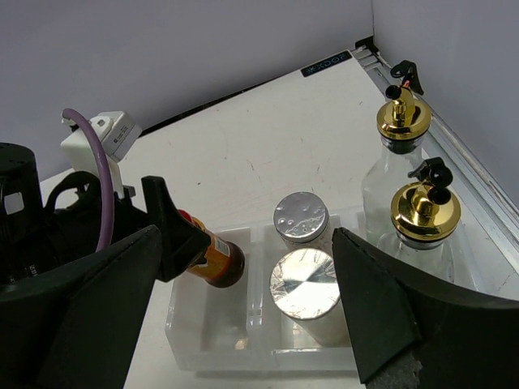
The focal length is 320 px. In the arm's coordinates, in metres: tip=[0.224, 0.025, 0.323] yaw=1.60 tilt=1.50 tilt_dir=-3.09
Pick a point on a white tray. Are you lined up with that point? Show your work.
White tray: at (231, 328)
Spot straight below the gripper: (318, 322)
Offset right in the picture: about -0.147 m
Offset up in the picture: about 0.033 m
Picture right, in the arm's axes = (cos(yaw), sin(yaw)) = (cos(1.60), sin(1.60)) = (-0.029, 1.000)
Picture up, in the arm's axes = (-sin(yaw), cos(yaw)) = (-1.000, -0.029)
Move = offset right * picture right + offset up * picture up = -0.147 * (-0.029, 1.000) + 0.033 * (-1.000, -0.029) = (-0.029, -0.148) m
Target = tip + move = (0.224, 0.025) + (-0.029, -0.148) = (0.195, -0.123) m
Distance to move = sqrt((-0.029)^2 + (-0.148)^2) = 0.151 m
Lined up (within 0.02 m)? 0.151 >= 0.02, so no
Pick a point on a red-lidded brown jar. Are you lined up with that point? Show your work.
Red-lidded brown jar: at (220, 265)
Spot straight below the gripper: (318, 322)
Offset right in the picture: about -0.126 m
Offset up in the picture: about 0.092 m
Picture right, in the arm's axes = (cos(yaw), sin(yaw)) = (cos(1.60), sin(1.60)) = (-0.029, 1.000)
Picture up, in the arm's axes = (-sin(yaw), cos(yaw)) = (-1.000, -0.029)
Move = offset right * picture right + offset up * picture up = -0.126 * (-0.029, 1.000) + 0.092 * (-1.000, -0.029) = (-0.088, -0.129) m
Target = tip + move = (0.224, 0.025) + (-0.088, -0.129) = (0.136, -0.104) m
Distance to move = sqrt((-0.088)^2 + (-0.129)^2) = 0.156 m
Lined up (within 0.02 m)? 0.156 >= 0.02, so no
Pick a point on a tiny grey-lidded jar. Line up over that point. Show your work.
Tiny grey-lidded jar: at (302, 216)
Spot straight below the gripper: (318, 322)
Offset right in the picture: about -0.004 m
Offset up in the picture: about 0.103 m
Picture right, in the arm's axes = (cos(yaw), sin(yaw)) = (cos(1.60), sin(1.60)) = (-0.029, 1.000)
Picture up, in the arm's axes = (-sin(yaw), cos(yaw)) = (-1.000, -0.029)
Move = offset right * picture right + offset up * picture up = -0.004 * (-0.029, 1.000) + 0.103 * (-1.000, -0.029) = (-0.103, -0.007) m
Target = tip + move = (0.224, 0.025) + (-0.103, -0.007) = (0.121, 0.018) m
Distance to move = sqrt((-0.103)^2 + (-0.007)^2) = 0.103 m
Lined up already (within 0.02 m)? 0.103 >= 0.02, so no
